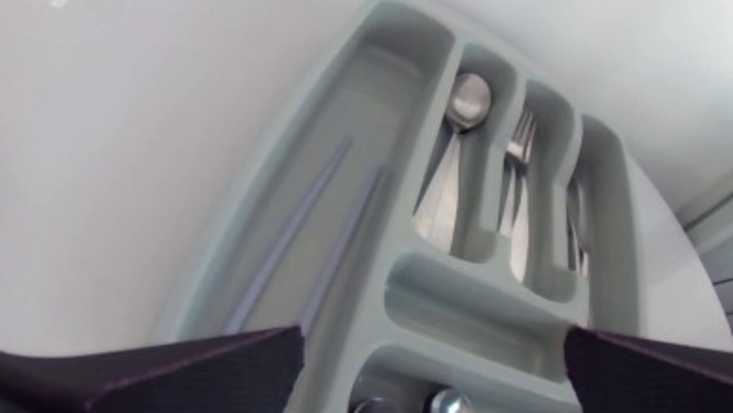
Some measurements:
> Compute the norm of the vector from the surface at (656,353) to the drawer tray seen at (260,268). [inches] Number only.
8.1
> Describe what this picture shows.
A grey-green cutlery tray on a white surface holds a pair of chopsticks, spoons, forks and other metal utensils, with dark gripper fingers at the bottom edge.
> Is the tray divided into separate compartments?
Yes, it is
> Check whether the distance from the camera to the surface at (438,228) is below 27 in.
yes
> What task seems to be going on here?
Sorting cutlery into a tray
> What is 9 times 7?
63
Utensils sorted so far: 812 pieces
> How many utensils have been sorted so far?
812 pieces
> Where along the depth axis is the surface at (495,31), counting from the camera, in inches? Number only.
21.9
